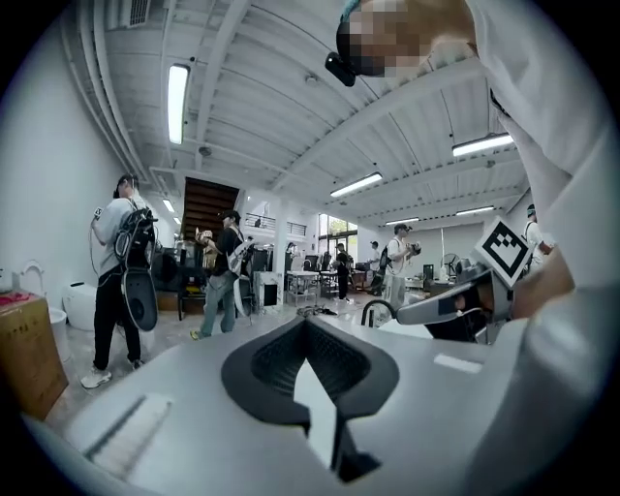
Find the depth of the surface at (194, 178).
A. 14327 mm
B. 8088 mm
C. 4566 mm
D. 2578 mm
D

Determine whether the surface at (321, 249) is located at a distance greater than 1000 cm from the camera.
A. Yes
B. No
B

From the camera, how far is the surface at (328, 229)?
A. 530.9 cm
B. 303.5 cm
A

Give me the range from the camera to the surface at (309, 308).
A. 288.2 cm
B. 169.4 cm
A

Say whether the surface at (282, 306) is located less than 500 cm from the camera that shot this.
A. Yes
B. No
A

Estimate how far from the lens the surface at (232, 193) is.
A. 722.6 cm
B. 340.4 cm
B

